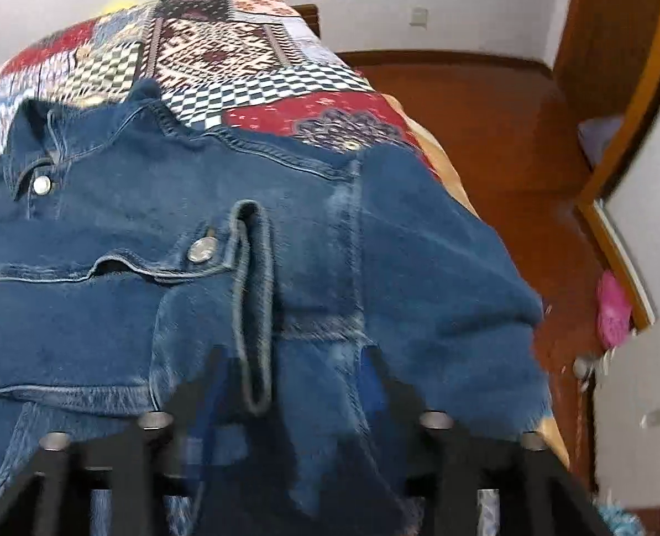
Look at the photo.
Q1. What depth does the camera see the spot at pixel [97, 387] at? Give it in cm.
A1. 13 centimetres

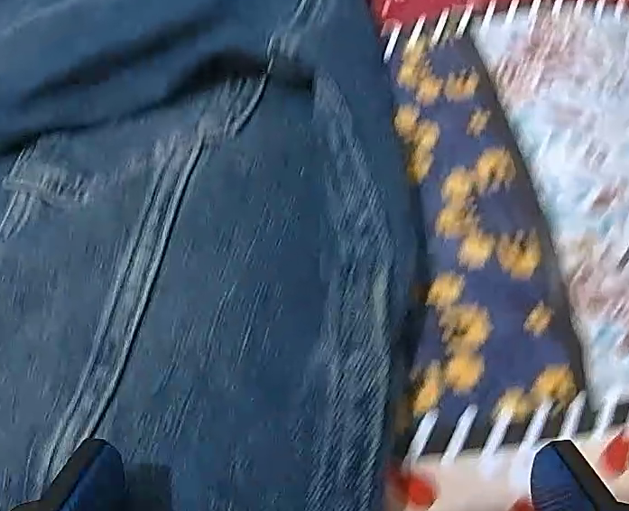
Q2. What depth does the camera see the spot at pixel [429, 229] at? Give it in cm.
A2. 16 centimetres

